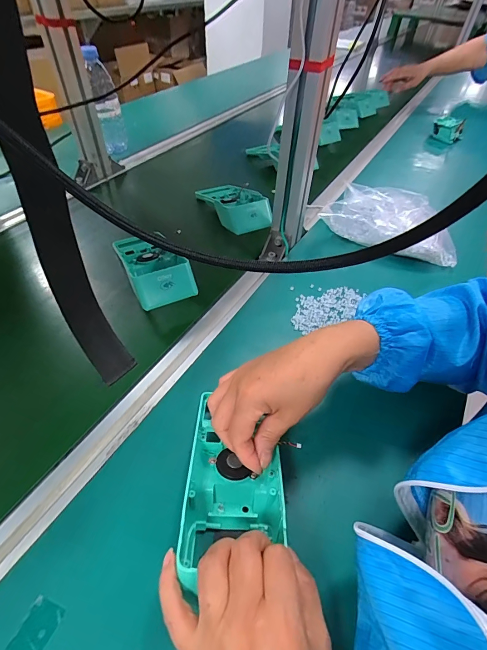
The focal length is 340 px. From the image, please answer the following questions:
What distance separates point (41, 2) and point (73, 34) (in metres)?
0.056

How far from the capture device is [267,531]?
0.973ft

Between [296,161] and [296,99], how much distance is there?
0.090m

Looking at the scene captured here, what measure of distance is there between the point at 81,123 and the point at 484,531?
798 mm

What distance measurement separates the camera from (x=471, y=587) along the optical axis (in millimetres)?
195

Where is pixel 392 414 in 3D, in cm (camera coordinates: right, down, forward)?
(16.3, 9.8, 36.9)

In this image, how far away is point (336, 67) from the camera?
1.567 meters

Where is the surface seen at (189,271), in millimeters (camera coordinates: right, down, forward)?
(-74, -73, 464)

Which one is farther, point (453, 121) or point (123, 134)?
point (453, 121)

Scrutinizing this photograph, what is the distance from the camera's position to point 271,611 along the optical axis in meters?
0.203

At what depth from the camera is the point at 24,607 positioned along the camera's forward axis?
261 mm

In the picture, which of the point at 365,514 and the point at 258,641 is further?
the point at 365,514

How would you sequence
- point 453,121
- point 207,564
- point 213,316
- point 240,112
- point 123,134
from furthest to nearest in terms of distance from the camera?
point 240,112
point 453,121
point 123,134
point 213,316
point 207,564

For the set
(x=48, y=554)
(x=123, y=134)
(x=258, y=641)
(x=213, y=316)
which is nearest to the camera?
(x=258, y=641)

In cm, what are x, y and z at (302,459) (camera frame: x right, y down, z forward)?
(5.8, 13.4, 33.7)

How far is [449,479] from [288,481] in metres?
0.146

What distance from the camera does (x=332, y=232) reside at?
58.8 centimetres

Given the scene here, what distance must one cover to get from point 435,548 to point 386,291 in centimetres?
22.0

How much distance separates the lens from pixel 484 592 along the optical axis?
0.189m

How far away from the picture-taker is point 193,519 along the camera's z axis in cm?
29.7

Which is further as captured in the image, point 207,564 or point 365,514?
point 365,514

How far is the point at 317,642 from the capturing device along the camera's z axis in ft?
0.706

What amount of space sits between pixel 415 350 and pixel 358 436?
0.118 m
